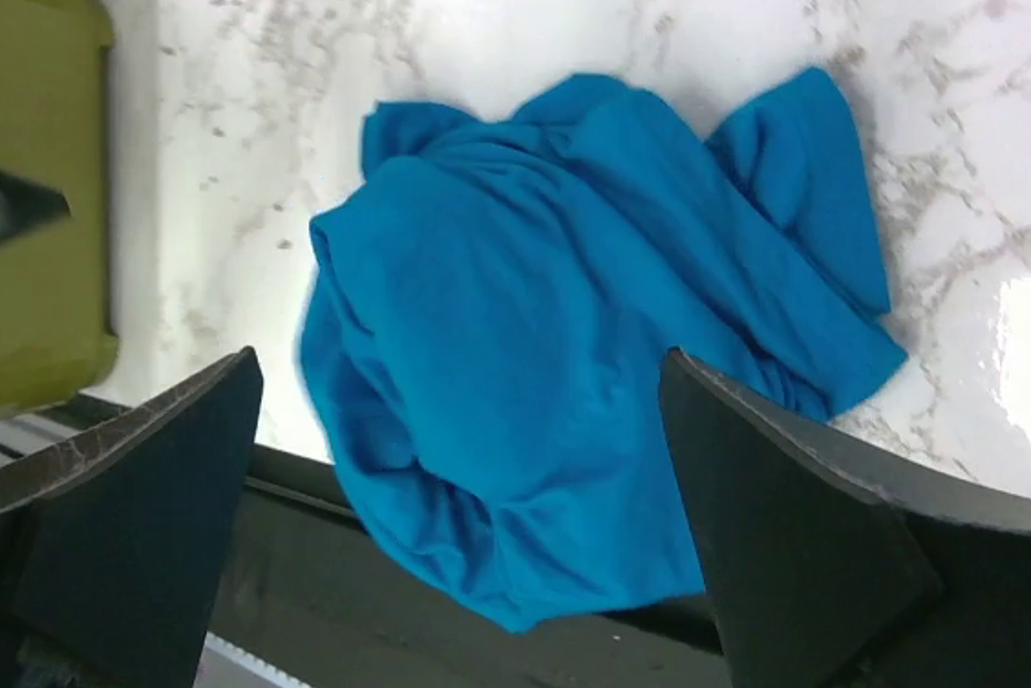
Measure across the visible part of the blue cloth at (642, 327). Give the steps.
Physical size ≈ 27.4 cm
Edge pixels: (311, 396), (886, 277)
Size in the image = √((886 - 311)² + (396 - 277)²) = 587 px
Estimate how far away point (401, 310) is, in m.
0.305
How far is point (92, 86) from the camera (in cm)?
55.5
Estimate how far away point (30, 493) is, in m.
0.079
